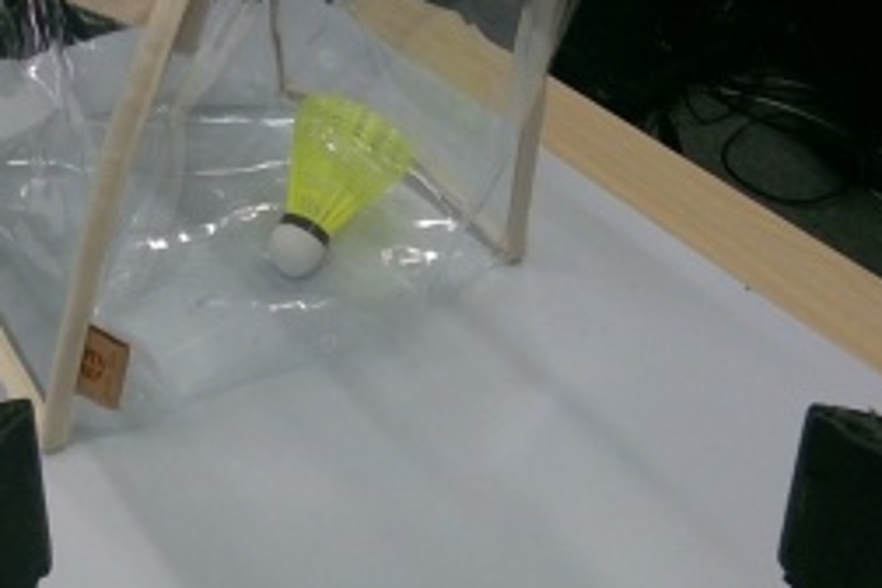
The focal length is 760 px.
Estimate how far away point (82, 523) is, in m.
0.285
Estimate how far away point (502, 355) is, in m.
0.348
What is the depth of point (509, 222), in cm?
37.2
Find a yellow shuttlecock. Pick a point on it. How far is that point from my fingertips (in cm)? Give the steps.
Where the fingertips would meet: at (408, 424), depth: about 11.2 cm
Yellow shuttlecock: at (341, 173), depth: about 36.3 cm
Forward = object depth - fingertip depth = 36.3 - 11.2 = 25.1 cm
Right of the fingertips: about -1.2 cm
Down from the fingertips: about -10.5 cm
Straight-line distance = sqrt(forward^2 + right^2 + down^2) = sqrt(25.1^2 + (-1.2)^2 + (-10.5)^2) = 27.2 cm
